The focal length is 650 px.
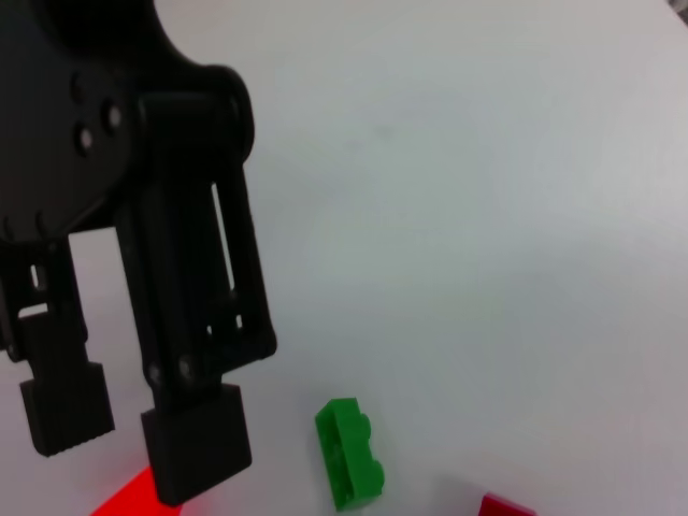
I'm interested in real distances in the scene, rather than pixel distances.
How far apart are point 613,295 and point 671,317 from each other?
1.8cm

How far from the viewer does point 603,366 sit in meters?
0.21

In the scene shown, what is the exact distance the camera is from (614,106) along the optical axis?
9.86 inches

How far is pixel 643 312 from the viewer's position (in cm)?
21.4

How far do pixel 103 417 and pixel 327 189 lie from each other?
135 mm

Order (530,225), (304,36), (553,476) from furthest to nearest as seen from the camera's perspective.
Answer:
(304,36)
(530,225)
(553,476)

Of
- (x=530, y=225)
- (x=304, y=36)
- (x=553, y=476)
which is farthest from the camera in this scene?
(x=304, y=36)

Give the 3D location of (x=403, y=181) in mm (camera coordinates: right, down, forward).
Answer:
(26, -31, 254)

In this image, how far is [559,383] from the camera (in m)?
0.21

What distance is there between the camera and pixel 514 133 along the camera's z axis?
25.4cm

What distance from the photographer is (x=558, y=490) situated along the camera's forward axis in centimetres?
19.5

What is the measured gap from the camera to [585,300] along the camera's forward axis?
0.22 metres

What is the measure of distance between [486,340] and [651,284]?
57 millimetres

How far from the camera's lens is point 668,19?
264 mm

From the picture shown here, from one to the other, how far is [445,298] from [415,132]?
73mm

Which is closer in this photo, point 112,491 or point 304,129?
point 112,491

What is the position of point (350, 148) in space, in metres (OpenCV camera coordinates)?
(0.006, -0.046, 0.266)

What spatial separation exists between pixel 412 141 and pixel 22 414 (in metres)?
0.18

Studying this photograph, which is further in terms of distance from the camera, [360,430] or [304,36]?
[304,36]

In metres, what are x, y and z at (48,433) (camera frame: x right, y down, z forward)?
(-0.062, 0.037, 0.142)

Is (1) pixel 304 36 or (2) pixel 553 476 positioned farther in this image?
(1) pixel 304 36

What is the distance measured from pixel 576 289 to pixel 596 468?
58 mm

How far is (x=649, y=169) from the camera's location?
0.774 ft
